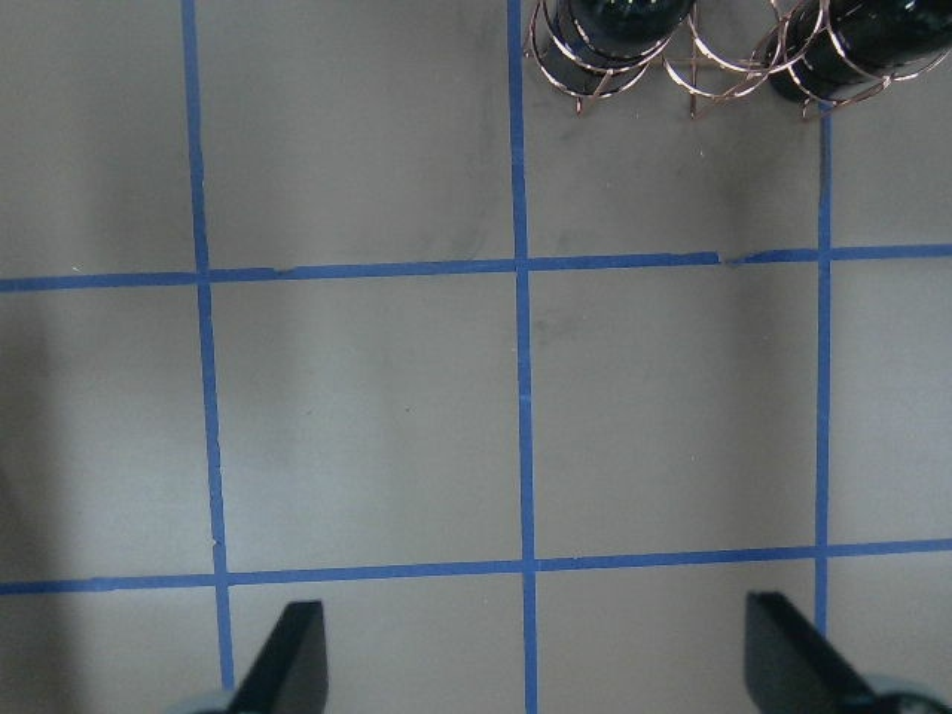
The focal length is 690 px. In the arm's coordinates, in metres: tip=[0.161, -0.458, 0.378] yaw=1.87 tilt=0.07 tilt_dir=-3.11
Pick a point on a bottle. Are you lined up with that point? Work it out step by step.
Bottle: pixel (884, 36)
Where the gripper would land: (488, 417)
Error right in the image ≈ 0.222 m
Error up in the image ≈ 0.227 m
Image right, in the arm's axes = (cos(yaw), sin(yaw)) = (cos(1.87), sin(1.87)) = (-0.295, 0.956)
Image up, in the arm's axes = (-sin(yaw), cos(yaw)) = (-0.956, -0.295)
Move = error right × image right + error up × image up = 0.222 × (-0.295, 0.956) + 0.227 × (-0.956, -0.295) = (-0.283, 0.145) m
Target = tip + move = (0.161, -0.458) + (-0.283, 0.145) = (-0.122, -0.313) m
Distance to move = √((-0.283)² + 0.145²) = 0.318 m
Lined up (within 0.02 m)? 0.318 ≥ 0.02, so no
